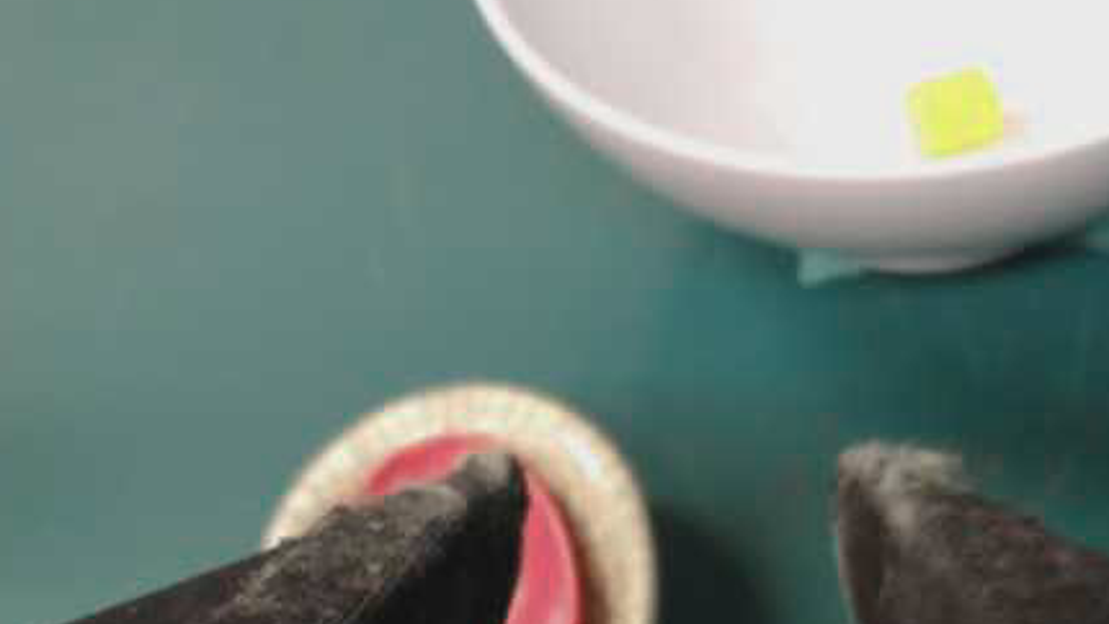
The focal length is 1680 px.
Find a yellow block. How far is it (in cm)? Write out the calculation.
Position in the image: (958, 117)
Endpoints: (915, 126), (999, 102)
Apparent size = √((999 − 915)² + (126 − 102)²) = 87 px
True size ≈ 1.6 cm
Depth = focal length × true size / apparent size = 1680 × 1.6 / 87 = 30.9 cm
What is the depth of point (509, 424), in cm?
26.9
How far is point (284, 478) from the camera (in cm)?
30.7
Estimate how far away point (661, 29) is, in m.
0.32
